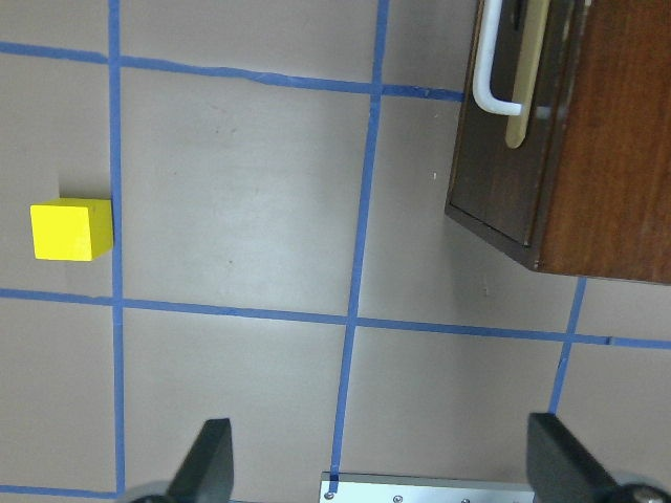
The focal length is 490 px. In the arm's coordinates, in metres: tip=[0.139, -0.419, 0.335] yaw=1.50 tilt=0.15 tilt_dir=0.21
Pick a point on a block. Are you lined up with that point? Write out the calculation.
Block: pixel (70, 227)
Where the gripper would land: (336, 227)
Error right in the picture ~ -0.242 m
Error up in the picture ~ 0.012 m
Picture right, in the arm's axes = (cos(yaw), sin(yaw)) = (cos(1.50), sin(1.50)) = (0.071, 0.997)
Picture up, in the arm's axes = (-sin(yaw), cos(yaw)) = (-0.997, 0.071)
Move = error right * picture right + error up * picture up = -0.242 * (0.071, 0.997) + 0.012 * (-0.997, 0.071) = (-0.029, -0.240) m
Target = tip + move = (0.139, -0.419) + (-0.029, -0.240) = (0.110, -0.659) m
Distance to move = sqrt((-0.029)**2 + (-0.240)**2) = 0.242 m
Lined up (within 0.02 m)? 0.242 >= 0.02, so no
